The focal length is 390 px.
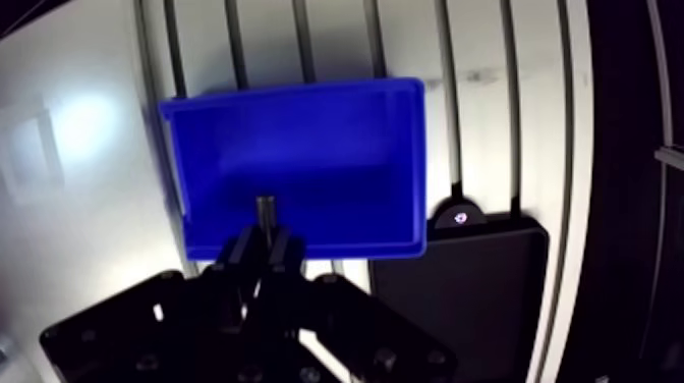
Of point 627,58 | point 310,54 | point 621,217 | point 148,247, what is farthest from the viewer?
point 621,217

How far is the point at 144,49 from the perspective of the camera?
10.21 inches

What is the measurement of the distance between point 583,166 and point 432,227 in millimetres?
142

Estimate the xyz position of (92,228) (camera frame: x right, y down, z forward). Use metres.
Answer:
(-0.225, 0.024, 0.305)

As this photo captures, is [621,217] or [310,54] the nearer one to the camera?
[310,54]

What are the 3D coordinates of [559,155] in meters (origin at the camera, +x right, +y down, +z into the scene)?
(0.178, -0.037, 0.275)

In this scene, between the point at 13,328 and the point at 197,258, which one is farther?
the point at 13,328

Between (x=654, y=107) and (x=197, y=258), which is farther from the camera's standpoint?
(x=654, y=107)

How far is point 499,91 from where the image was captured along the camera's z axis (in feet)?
0.861

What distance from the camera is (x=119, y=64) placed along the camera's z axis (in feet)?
0.841

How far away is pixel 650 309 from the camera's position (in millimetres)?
1409

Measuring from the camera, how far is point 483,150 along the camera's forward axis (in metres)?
0.278

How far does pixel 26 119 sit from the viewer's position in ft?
0.891

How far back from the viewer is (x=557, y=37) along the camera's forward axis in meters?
0.244

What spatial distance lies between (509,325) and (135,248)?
0.344 meters

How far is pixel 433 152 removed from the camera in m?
0.282

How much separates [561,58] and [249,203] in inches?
10.51

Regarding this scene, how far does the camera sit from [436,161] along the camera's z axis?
284 millimetres

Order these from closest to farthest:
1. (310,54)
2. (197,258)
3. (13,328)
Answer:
(197,258) < (310,54) < (13,328)

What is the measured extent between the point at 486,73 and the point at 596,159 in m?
1.241

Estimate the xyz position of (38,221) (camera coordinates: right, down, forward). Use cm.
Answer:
(-30.1, 2.0, 30.7)

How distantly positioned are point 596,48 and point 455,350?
1.246 meters

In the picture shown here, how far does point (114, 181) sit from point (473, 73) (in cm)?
29.7
